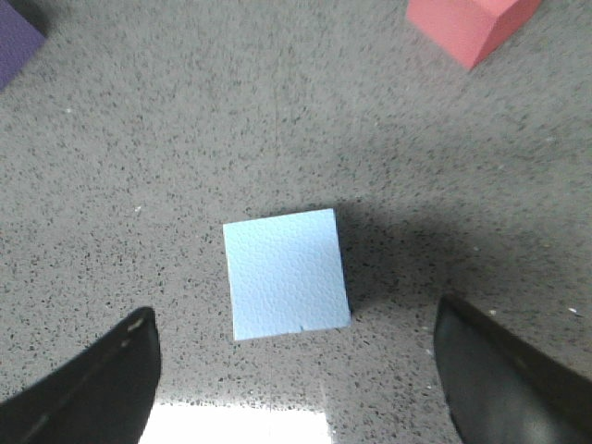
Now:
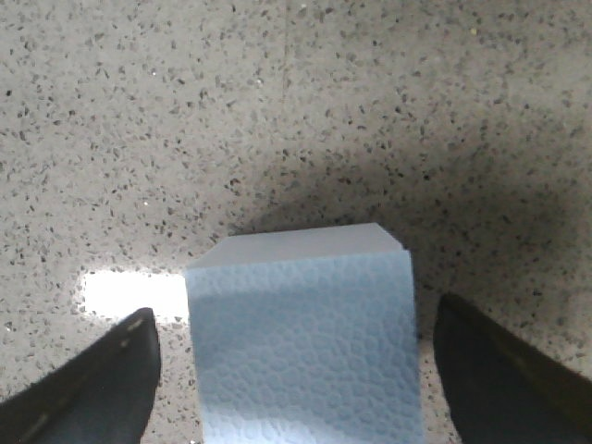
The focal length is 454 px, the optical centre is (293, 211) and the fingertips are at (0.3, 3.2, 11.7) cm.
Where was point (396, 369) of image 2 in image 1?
[329, 267]
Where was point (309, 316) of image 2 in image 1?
[285, 244]
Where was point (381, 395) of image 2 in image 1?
[323, 281]
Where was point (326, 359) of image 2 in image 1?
[294, 264]
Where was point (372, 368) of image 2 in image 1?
[318, 268]
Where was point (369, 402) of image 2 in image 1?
[317, 286]
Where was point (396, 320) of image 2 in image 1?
[328, 243]
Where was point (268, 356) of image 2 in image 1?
[265, 265]
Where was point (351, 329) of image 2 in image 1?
[306, 249]
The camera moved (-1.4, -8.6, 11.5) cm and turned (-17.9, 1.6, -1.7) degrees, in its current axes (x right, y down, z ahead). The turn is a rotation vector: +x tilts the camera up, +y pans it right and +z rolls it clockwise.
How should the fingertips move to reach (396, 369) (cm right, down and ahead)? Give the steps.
Match in image 1: (329, 267)
Lens distortion: small
Corrected for the turn = (329, 267) rotated by (17.9, -1.6, 1.7) degrees = (317, 125)
Parallax in y = 125 − 369 = -244 px
Pixels from centre = 125 − 211 = -86 px
Depth = (focal length × move down − pixels from centre × move ahead) ÷ parallax = (454 × (-8.6) − (-86) × 11.5) ÷ (-244) = (-3904.4 − (-989)) ÷ (-244) = -2915.4 ÷ (-244) = 11.9 cm
Right of the camera = (x − centre x) × depth ÷ focal length = (396 − 293) × 11.9 ÷ 454 = 2.7 cm
Down from the camera = (y − centre y) × depth ÷ focal length = (369 − 211) × 11.9 ÷ 454 = 4.1 cm
Offset = (right, down, depth) − fingertips = (2.7, 4.1, 11.9) − (0.3, 3.2, 11.7) = (2.4, 0.9, 0.2) cm
Between the fingers? maybe
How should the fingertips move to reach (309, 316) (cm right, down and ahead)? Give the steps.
Match in image 1: (285, 244)
Lens distortion: small
Corrected for the turn = (285, 244) rotated by (17.9, -1.6, 1.7) degrees = (273, 99)
Parallax in y = 99 − 316 = -217 px
Pixels from centre = 99 − 211 = -112 px
Depth = (focal length × move down − pixels from centre × move ahead) ÷ parallax = (454 × (-8.6) − (-112) × 11.5) ÷ (-217) = (-3904.4 − (-1288)) ÷ (-217) = -2616.4 ÷ (-217) = 12.1 cm
Right of the camera = (x − centre x) × depth ÷ focal length = (309 − 293) × 12.1 ÷ 454 = 0.4 cm
Down from the camera = (y − centre y) × depth ÷ focal length = (316 − 211) × 12.1 ÷ 454 = 2.8 cm
Offset = (right, down, depth) − fingertips = (0.4, 2.8, 12.1) − (0.3, 3.2, 11.7) = (0.1, -0.4, 0.4) cm
Between the fingers? yes
